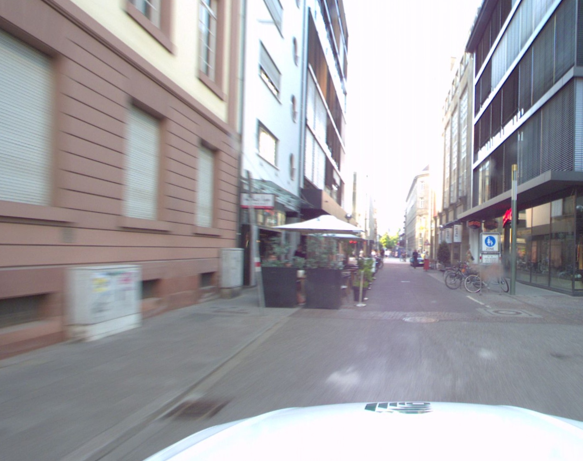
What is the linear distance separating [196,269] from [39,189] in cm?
432

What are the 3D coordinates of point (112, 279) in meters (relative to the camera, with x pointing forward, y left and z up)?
(7.27, 2.69, -0.80)

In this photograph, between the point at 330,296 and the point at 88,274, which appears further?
the point at 330,296

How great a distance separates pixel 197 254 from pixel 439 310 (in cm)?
625

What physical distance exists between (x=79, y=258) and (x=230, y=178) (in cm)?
617

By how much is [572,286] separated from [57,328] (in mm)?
13806

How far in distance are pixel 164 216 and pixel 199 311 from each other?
2177mm

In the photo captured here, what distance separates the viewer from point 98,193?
757 cm

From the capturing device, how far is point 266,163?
54.1ft

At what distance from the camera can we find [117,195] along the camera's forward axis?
26.3 ft

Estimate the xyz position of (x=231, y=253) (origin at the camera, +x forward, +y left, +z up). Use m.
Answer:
(12.08, 1.49, -0.66)

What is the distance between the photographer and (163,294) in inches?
367

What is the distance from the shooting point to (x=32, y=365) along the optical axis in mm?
5685

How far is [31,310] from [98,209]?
1788mm

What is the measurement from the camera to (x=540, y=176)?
14.4m

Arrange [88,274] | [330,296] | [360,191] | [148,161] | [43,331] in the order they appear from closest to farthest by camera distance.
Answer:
[43,331]
[88,274]
[148,161]
[330,296]
[360,191]

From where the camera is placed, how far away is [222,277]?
39.7 ft

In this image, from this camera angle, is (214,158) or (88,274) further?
(214,158)

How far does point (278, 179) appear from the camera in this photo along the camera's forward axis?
59.3 ft

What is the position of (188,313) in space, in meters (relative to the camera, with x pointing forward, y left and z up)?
(9.46, 2.06, -1.79)

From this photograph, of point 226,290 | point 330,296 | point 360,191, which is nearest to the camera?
point 330,296

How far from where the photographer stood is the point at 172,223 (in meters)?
9.73

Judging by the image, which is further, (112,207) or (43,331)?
(112,207)
